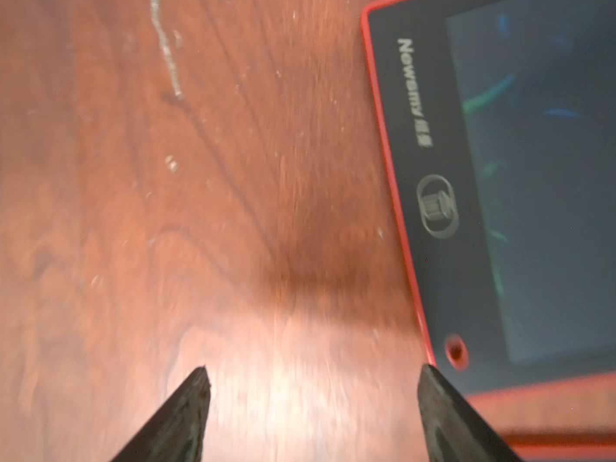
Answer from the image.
Along the direction of approach, how far does the red-framed writing tablet at pixel (589, 164) lie ahead of the tips? Roughly is fine.
Roughly 0.04 metres.

Determine the left-right offset of the red-framed writing tablet at pixel (589, 164) from the fingertips. Roughly is fine.
0.10 metres to the right.

Determine the vertical component, in the gripper camera image, of the red-framed writing tablet at pixel (589, 164)'s offset from the gripper's pointing line. Roughly is fine.
0.06 metres up.

